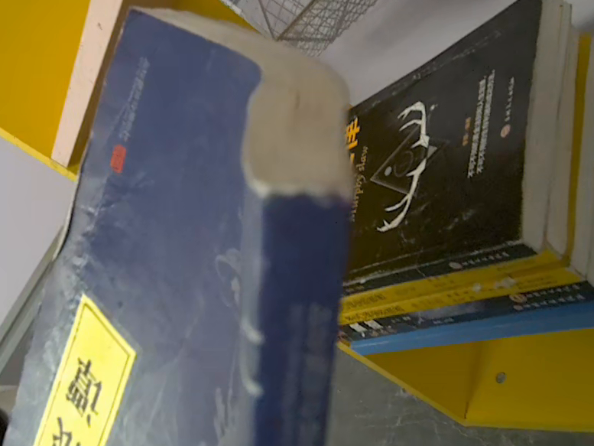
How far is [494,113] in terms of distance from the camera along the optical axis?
0.278 m

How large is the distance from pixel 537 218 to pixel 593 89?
9.4cm

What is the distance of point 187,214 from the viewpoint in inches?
4.56

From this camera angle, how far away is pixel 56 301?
150 mm

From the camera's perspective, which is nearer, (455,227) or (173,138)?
(173,138)

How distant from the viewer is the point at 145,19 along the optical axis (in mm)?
136

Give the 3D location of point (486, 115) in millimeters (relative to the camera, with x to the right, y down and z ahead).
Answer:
(99, -54, 283)

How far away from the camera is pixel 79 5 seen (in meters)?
0.375

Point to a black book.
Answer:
(447, 165)

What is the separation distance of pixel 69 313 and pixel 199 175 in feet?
0.213

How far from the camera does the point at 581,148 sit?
263 mm

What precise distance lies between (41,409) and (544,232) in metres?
0.211

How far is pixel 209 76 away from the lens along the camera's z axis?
0.115 m

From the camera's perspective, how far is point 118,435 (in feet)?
0.421

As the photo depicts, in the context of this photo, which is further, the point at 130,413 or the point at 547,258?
the point at 547,258

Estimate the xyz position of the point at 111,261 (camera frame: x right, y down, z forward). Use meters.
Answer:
(-0.050, 0.010, 0.135)

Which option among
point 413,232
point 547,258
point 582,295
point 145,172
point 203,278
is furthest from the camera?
point 413,232

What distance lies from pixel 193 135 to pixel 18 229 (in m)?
0.625
